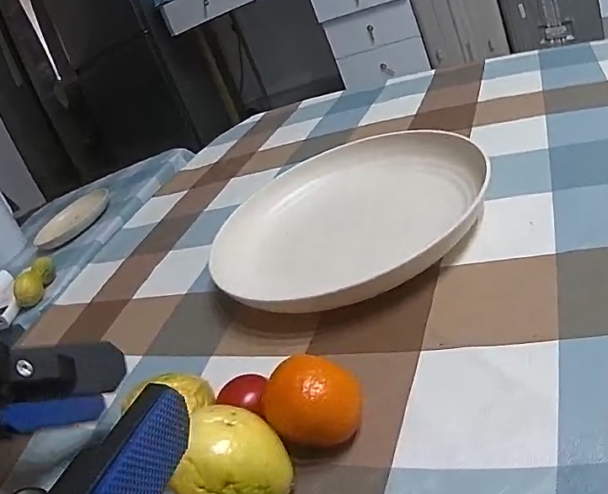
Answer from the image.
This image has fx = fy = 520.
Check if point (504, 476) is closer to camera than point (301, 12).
yep
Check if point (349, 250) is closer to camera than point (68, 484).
nope
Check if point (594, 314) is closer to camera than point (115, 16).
yep
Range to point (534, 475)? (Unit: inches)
roughly 6.4 in
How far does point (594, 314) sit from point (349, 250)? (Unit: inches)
roughly 6.6 in
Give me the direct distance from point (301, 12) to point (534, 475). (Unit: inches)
roughly 94.0 in
